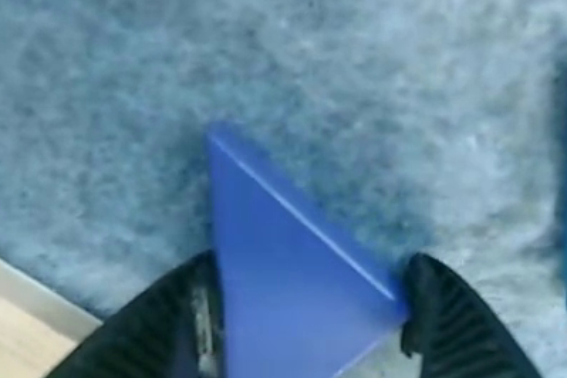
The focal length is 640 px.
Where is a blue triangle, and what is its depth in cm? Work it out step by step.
Location: (310, 300)
Edges: (222, 289), (392, 275)
Span in pixels = sqrt((392 - 222)**2 + (289 - 275)**2) = 171 px
Real span ~ 2.9 cm
Depth = focal length * real span / span in pixels = 640 * 2.9 / 171 = 10.9 cm
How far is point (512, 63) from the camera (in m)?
0.11
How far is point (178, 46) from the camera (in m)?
0.11
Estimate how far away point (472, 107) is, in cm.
10.9
